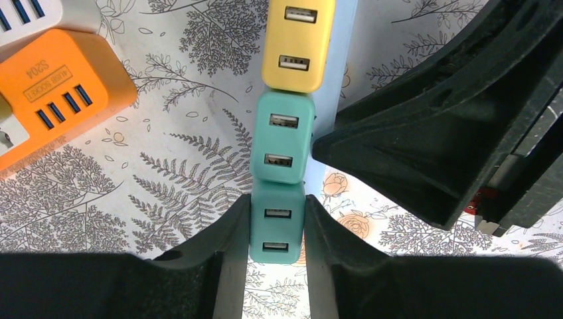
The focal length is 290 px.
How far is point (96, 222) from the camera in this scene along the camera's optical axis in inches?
9.02

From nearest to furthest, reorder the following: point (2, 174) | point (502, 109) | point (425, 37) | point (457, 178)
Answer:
point (502, 109) → point (457, 178) → point (425, 37) → point (2, 174)

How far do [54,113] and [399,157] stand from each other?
7.83 inches

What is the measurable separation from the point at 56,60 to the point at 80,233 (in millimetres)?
143

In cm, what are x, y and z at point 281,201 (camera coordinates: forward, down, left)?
(12.9, 1.8, 0.1)

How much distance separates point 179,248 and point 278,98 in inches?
2.74

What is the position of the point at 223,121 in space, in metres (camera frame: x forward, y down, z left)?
(0.198, -0.028, 0.041)

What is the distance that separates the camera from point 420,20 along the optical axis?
17.2cm

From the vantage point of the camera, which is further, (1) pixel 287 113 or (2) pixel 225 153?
(2) pixel 225 153

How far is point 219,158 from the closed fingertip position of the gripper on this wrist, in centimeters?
7.5

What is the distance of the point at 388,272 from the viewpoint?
3.5 cm

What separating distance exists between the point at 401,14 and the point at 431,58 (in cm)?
4.6

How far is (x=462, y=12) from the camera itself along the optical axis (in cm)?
17.0

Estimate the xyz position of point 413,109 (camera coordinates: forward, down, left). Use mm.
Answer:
(117, -22, -54)

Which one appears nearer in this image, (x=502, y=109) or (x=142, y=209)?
(x=502, y=109)

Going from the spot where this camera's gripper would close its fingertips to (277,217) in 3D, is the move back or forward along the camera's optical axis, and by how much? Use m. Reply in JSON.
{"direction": "back", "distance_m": 0.018}

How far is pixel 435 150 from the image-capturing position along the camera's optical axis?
0.13 metres

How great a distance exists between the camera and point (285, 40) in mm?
111

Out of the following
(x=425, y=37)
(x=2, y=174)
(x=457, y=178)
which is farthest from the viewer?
(x=2, y=174)

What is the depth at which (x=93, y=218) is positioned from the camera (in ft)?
0.75

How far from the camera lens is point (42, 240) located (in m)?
0.24

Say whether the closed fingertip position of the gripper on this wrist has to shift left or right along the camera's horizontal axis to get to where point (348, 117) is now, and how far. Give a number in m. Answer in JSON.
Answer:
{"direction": "right", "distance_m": 0.042}

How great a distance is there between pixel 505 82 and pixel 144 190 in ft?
0.73

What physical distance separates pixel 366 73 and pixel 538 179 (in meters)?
0.11

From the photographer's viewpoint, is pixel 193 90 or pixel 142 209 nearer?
pixel 193 90

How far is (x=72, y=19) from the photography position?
0.521 feet

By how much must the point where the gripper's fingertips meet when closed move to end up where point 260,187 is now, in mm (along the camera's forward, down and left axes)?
(-19, -7, 8)
